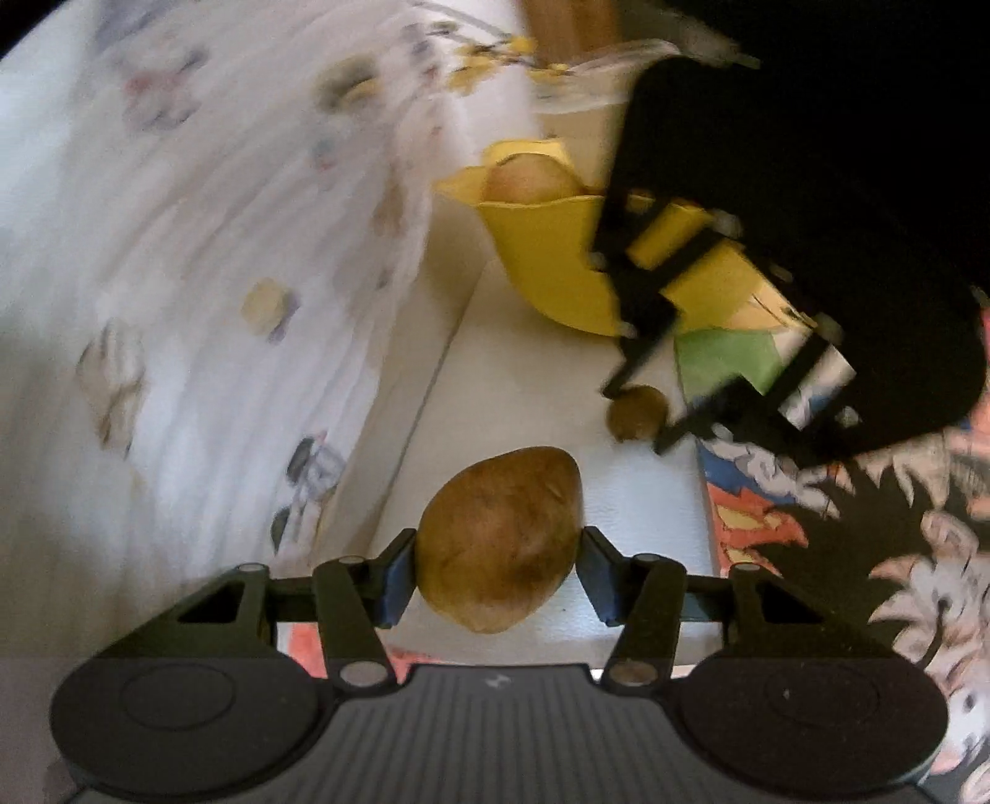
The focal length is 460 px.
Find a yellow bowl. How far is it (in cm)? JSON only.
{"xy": [541, 241], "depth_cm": 19.7}
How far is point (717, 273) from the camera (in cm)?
19.2
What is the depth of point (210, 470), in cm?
9.3
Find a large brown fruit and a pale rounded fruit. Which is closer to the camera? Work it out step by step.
Large brown fruit: pixel (496, 540), depth ≈ 11.5 cm
Pale rounded fruit: pixel (524, 177), depth ≈ 20.5 cm
Compare the depths: 11.5 < 20.5
Closer to the camera: large brown fruit
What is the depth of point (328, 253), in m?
0.123
